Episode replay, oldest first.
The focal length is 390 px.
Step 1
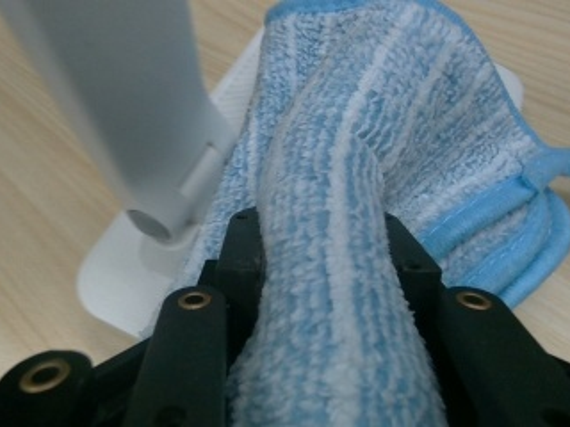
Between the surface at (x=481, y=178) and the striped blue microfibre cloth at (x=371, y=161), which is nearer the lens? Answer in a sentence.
Of the striped blue microfibre cloth at (x=371, y=161) and the surface at (x=481, y=178), the lower depth value goes to the striped blue microfibre cloth at (x=371, y=161).

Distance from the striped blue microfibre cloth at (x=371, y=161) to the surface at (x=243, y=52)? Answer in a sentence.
Measured point to point, the surface at (x=243, y=52) and the striped blue microfibre cloth at (x=371, y=161) are 5.0 inches apart.

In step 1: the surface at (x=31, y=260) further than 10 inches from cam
no

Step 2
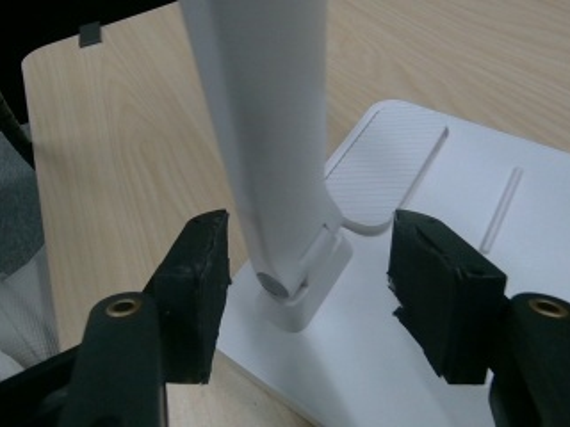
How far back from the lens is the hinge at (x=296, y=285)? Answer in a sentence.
Relative to the camera, the hinge at (x=296, y=285) sits at a depth of 5.6 inches.

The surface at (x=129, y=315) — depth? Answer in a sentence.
Along the camera's viewing axis, the surface at (x=129, y=315) is 2.5 inches out.

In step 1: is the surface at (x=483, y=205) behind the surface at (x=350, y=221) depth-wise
yes

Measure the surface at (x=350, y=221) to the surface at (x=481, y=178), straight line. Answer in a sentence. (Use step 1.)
The direct distance between the surface at (x=350, y=221) and the surface at (x=481, y=178) works out to 2.7 inches.

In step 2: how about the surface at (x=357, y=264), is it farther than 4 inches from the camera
yes

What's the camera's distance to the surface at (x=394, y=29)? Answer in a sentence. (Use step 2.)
The surface at (x=394, y=29) has a depth from the camera of 12.3 inches.

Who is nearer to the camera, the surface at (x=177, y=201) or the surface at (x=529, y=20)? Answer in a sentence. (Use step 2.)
Between the surface at (x=529, y=20) and the surface at (x=177, y=201), the nearer to the camera turns out to be the surface at (x=177, y=201).

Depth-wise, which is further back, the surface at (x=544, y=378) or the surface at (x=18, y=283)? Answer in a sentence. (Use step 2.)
Seen from the camera, of the surface at (x=544, y=378) and the surface at (x=18, y=283) the further one is the surface at (x=18, y=283).

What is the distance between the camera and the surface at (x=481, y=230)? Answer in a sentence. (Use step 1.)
The range from the camera to the surface at (x=481, y=230) is 4.8 inches.

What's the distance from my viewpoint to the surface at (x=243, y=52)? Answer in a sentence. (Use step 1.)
The distance between the lens and the surface at (x=243, y=52) is 7.6 inches.

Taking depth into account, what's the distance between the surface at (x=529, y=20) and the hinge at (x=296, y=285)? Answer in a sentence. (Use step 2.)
Measured in 3D, the distance from the surface at (x=529, y=20) to the hinge at (x=296, y=285) is 11.7 inches.

